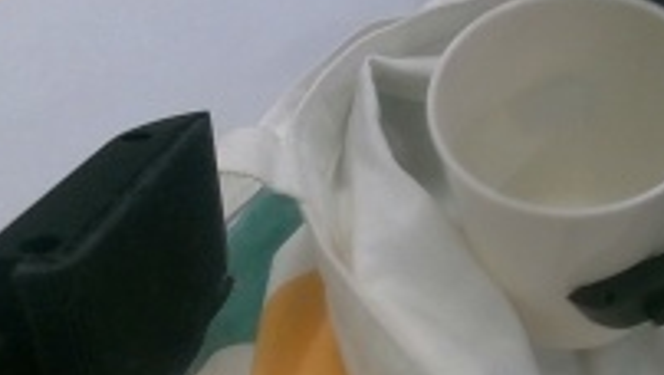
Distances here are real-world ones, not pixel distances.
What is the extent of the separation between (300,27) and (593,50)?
8.10 inches

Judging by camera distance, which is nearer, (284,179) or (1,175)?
(284,179)

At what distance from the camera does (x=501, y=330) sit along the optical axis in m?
0.20

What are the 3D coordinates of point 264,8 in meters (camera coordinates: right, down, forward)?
(-0.034, -0.095, 0.396)

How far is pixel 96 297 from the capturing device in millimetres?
77

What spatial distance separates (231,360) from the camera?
0.24 meters

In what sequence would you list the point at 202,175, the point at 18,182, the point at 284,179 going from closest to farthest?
the point at 202,175 < the point at 284,179 < the point at 18,182

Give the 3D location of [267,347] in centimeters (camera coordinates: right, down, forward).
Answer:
(-2.0, 5.3, 23.9)

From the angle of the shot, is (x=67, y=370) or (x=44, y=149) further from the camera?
(x=44, y=149)

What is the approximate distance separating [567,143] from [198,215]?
0.16 metres

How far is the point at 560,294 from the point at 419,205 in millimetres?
50

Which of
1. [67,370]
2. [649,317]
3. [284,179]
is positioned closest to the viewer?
[67,370]

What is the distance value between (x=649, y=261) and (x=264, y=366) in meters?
0.13

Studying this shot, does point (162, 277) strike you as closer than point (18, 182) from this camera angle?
Yes

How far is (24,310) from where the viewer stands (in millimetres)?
73

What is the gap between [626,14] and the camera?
0.644 feet

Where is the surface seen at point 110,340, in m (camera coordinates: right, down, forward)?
(-0.023, 0.016, 0.079)

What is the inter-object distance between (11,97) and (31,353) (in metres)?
0.31

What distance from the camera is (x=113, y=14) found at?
0.39 metres

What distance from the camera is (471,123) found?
21.8 centimetres

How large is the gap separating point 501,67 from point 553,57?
0.055ft

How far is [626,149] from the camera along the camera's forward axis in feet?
0.71

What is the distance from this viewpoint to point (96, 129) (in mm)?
341
